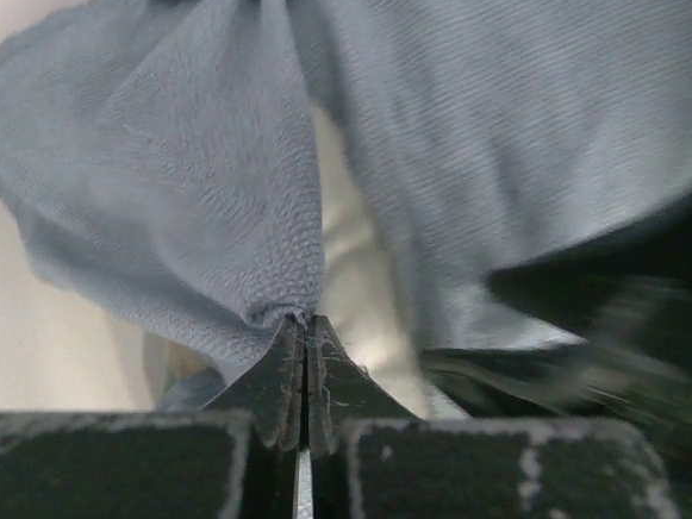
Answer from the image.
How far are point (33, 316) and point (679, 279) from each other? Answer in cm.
38.4cm
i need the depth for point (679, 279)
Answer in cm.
16.0cm
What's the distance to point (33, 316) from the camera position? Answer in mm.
357mm
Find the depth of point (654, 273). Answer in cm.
16.5cm
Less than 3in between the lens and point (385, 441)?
yep
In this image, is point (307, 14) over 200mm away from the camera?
yep
